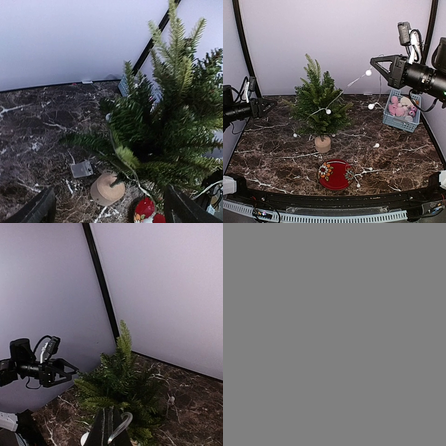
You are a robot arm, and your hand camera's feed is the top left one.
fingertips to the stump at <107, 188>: 29.0 cm
